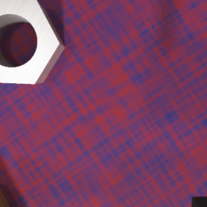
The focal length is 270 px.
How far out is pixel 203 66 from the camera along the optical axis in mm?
147

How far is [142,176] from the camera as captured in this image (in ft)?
0.505

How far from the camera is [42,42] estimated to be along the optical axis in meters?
0.125

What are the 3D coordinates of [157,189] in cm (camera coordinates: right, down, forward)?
(3.1, 4.9, 15.5)

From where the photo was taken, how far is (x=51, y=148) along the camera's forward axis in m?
0.151

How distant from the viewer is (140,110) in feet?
0.491

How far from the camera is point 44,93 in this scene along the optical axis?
14.8cm

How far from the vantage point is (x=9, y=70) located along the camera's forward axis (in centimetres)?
12.6

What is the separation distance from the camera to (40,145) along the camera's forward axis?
15.1 cm

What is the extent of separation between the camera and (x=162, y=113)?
0.150 m
